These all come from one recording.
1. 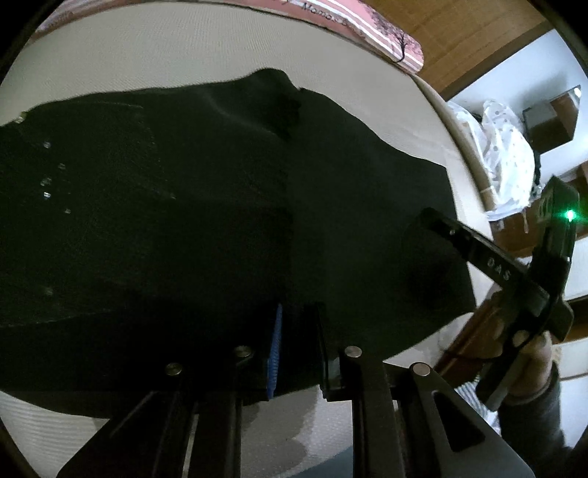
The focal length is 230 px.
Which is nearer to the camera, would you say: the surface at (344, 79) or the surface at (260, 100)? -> surface at (260, 100)
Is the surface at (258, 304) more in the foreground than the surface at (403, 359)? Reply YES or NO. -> YES.
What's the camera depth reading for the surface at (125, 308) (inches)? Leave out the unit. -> 3.2
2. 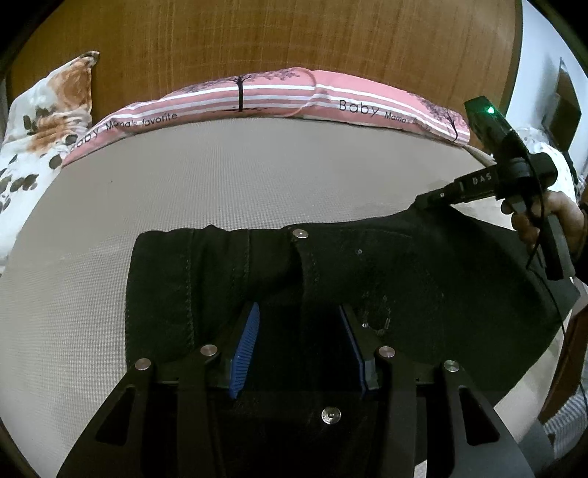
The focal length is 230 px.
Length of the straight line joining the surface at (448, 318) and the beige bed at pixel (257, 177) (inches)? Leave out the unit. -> 9.5
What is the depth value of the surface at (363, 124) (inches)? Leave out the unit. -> 16.7
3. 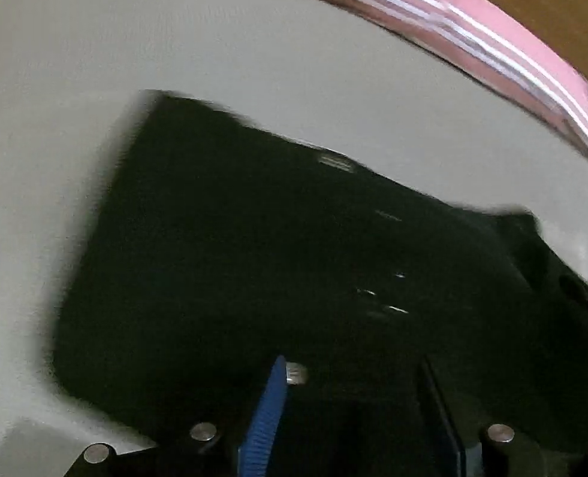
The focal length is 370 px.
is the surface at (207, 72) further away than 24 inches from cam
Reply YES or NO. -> NO.
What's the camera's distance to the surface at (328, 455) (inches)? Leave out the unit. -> 5.6
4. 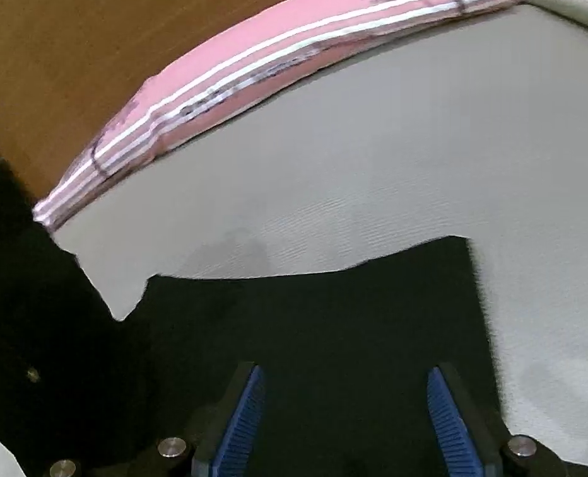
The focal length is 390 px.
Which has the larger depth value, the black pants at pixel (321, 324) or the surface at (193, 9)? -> surface at (193, 9)
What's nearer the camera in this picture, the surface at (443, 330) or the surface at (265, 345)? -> surface at (443, 330)
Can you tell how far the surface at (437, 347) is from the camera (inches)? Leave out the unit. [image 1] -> 7.9
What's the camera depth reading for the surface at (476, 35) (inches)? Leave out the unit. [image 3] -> 15.8
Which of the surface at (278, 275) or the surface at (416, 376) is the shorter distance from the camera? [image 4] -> surface at (416, 376)
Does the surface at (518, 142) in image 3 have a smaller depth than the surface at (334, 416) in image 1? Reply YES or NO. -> NO.
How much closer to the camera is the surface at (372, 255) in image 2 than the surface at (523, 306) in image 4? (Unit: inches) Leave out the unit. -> 1.5
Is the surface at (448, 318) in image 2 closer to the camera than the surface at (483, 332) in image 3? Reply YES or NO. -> YES.
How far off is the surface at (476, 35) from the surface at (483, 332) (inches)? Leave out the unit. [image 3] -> 16.1
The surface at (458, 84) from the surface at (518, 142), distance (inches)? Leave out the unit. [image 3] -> 4.4
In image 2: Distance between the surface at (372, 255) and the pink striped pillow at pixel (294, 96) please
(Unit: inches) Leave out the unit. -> 14.3
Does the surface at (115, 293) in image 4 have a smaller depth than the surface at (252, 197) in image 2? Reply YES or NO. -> NO.
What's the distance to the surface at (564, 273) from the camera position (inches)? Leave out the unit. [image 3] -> 10.4
